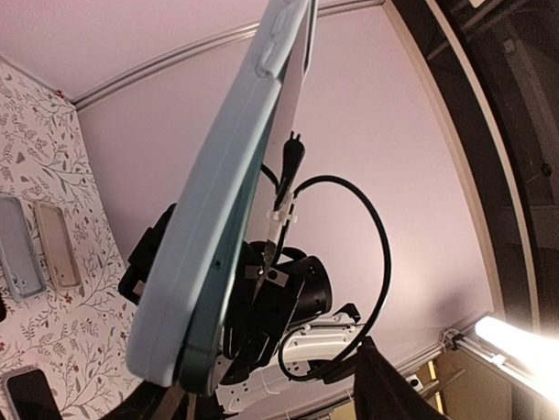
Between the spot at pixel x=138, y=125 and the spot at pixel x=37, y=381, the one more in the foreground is the spot at pixel x=37, y=381.
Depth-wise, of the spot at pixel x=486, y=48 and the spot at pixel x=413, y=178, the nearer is the spot at pixel x=413, y=178.
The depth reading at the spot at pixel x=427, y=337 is 0.80 metres.
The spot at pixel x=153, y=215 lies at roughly 0.73 metres from the camera.
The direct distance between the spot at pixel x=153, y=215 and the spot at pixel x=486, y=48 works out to 2.44 metres.
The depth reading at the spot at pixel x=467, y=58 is 1.64 metres.
